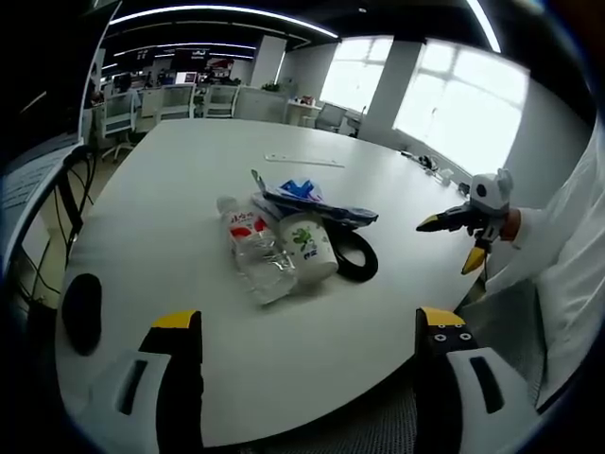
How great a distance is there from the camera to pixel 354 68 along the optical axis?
3062mm

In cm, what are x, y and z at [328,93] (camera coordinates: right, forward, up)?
(45.4, 384.4, 302.4)

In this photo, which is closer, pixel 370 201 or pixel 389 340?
pixel 389 340

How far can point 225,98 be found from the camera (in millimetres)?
2311

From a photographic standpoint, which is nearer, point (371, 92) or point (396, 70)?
point (396, 70)

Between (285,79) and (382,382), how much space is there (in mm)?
6656

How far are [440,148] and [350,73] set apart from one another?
2.574 metres

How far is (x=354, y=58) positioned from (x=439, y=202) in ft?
13.379

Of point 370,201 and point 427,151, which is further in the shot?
point 427,151

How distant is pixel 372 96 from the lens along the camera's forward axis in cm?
281.0

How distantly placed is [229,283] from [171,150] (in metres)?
0.494

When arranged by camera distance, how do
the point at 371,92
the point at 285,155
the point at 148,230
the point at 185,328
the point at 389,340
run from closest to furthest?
the point at 185,328
the point at 389,340
the point at 148,230
the point at 285,155
the point at 371,92

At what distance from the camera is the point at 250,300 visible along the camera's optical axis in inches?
8.56

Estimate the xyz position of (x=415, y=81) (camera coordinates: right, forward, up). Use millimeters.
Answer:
(1609, 2102, 2158)

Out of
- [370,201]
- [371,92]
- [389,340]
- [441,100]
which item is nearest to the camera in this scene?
[389,340]

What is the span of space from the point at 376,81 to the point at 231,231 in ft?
12.502

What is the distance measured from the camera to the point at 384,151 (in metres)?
1.301

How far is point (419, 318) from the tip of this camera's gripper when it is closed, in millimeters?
73

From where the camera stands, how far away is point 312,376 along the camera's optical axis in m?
0.163

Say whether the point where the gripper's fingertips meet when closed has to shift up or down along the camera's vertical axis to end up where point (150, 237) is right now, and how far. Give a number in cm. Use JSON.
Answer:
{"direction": "up", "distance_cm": 3.1}

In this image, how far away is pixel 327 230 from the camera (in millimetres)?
347

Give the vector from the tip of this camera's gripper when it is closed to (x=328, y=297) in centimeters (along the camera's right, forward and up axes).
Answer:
(2.9, 12.8, -4.6)

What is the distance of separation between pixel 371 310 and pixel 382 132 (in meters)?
3.223

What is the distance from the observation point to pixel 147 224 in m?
0.247

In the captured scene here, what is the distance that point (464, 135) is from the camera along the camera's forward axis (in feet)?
5.619

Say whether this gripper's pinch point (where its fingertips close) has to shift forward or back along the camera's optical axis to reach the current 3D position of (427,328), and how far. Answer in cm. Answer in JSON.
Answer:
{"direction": "back", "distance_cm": 4.8}

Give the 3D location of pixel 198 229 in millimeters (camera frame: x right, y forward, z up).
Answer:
(-173, 278, -7)
